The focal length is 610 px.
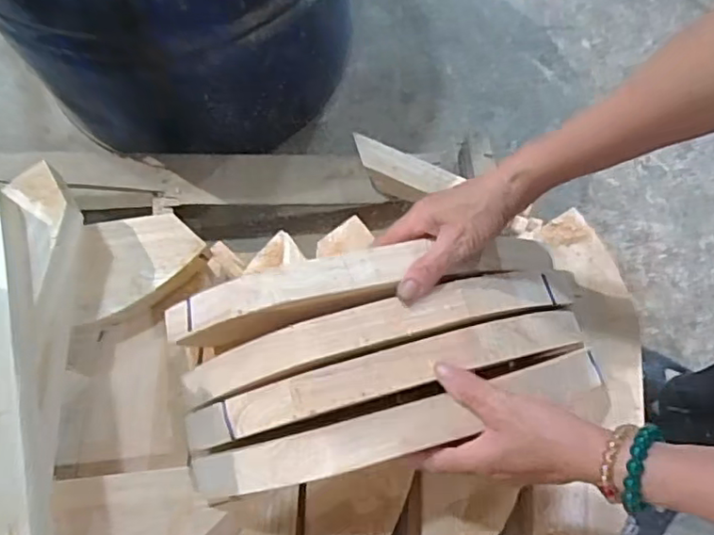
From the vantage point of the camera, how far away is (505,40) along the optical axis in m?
1.092

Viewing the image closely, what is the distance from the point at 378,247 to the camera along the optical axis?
1.590 feet

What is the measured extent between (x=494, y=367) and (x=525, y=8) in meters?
0.874

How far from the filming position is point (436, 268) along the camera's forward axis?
461 millimetres

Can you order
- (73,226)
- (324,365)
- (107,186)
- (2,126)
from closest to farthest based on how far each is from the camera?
(324,365), (73,226), (107,186), (2,126)

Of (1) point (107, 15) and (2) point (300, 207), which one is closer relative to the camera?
(1) point (107, 15)

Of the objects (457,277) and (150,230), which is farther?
(150,230)

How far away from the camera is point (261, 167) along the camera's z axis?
94.0cm

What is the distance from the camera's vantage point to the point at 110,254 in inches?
21.72

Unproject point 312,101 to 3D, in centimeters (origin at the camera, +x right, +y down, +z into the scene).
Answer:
(-7.5, -27.8, 101.8)

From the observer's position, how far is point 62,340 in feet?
1.596

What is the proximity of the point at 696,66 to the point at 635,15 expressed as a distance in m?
0.893

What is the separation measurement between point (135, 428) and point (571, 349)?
38.1 centimetres

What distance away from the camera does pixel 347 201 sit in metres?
0.952

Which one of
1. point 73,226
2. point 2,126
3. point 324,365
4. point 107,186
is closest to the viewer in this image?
point 324,365

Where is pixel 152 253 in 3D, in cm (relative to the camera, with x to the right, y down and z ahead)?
(-18.4, -1.2, 54.6)

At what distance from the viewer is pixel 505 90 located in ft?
3.486

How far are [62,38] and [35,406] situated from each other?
1.647 ft

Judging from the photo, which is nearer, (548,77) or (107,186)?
(107,186)

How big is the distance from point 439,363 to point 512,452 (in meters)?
0.083

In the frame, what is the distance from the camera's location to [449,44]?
108.6 cm

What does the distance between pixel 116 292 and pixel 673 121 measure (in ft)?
1.493

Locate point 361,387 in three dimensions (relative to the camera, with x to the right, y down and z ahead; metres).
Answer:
(0.003, 0.089, 0.451)
